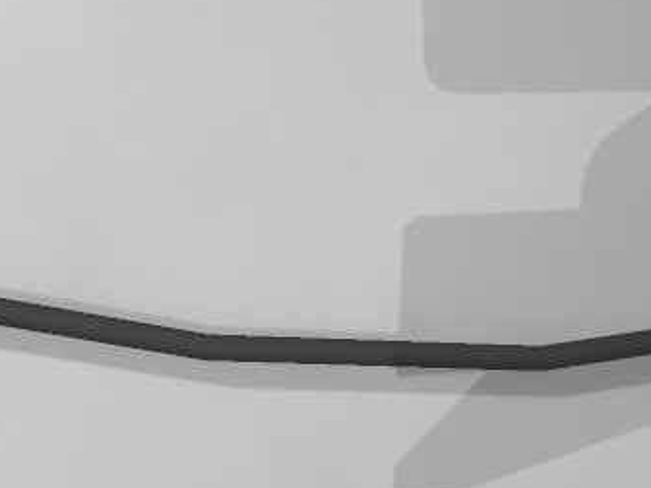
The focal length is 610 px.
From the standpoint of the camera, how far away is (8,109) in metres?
0.095

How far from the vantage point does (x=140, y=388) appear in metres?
0.095

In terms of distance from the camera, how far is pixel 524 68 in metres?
0.105

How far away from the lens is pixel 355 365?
0.097 metres

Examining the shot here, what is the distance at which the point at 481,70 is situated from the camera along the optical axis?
0.104 m
